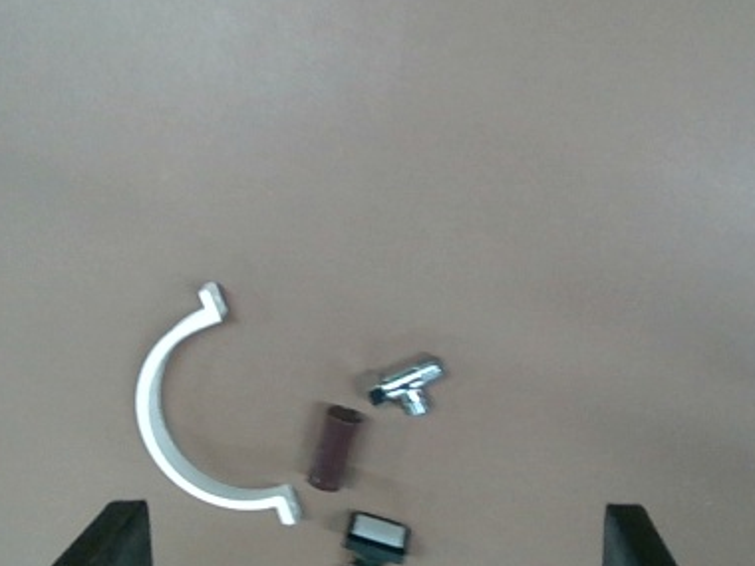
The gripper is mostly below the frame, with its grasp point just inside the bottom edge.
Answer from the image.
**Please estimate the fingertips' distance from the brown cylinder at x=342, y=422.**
About 0.433 metres from the brown cylinder at x=342, y=422.

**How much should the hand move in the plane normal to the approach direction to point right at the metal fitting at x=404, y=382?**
Move the gripper 0.007 metres left and 0.071 metres down.

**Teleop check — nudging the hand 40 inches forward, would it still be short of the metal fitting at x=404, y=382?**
No.

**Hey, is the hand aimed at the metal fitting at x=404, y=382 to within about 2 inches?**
No.

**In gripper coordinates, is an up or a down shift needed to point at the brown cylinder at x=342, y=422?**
The gripper should go down.

